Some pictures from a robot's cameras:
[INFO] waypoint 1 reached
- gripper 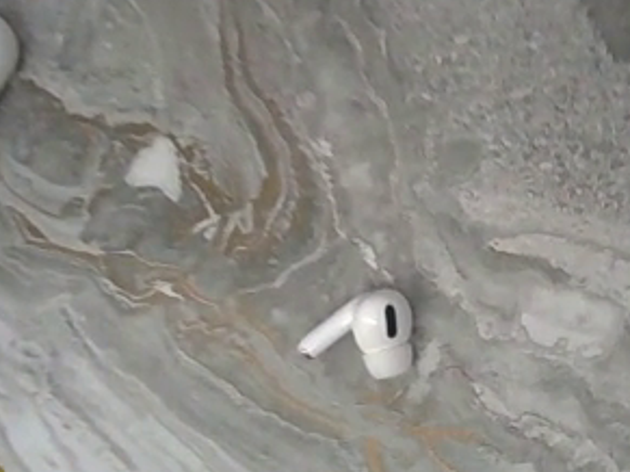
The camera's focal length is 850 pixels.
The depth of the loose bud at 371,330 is 21.1 centimeters.
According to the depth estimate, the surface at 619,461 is 19.1 centimeters from the camera.
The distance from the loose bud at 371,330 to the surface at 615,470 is 6.6 centimeters.
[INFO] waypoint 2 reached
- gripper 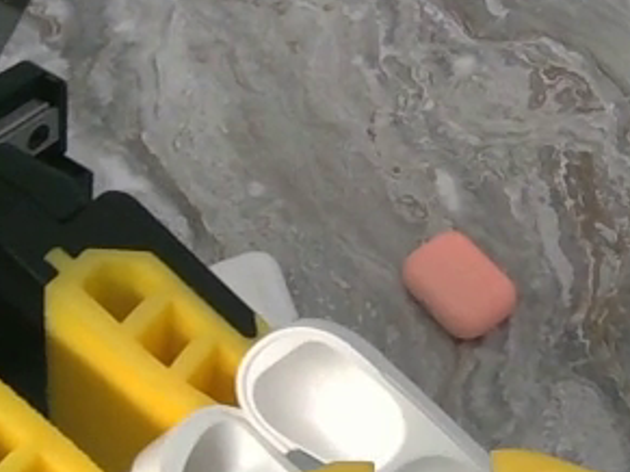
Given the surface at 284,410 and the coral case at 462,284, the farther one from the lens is the coral case at 462,284.
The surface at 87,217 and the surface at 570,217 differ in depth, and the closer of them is the surface at 87,217.
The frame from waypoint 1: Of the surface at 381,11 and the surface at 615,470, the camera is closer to the surface at 615,470.
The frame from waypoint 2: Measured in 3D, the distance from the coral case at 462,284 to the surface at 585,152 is 14.0 centimeters.
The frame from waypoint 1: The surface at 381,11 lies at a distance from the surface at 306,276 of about 7.6 centimeters.
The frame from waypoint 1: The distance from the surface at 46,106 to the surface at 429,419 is 16.5 centimeters.
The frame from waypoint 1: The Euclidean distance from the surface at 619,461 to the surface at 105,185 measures 17.3 centimeters.
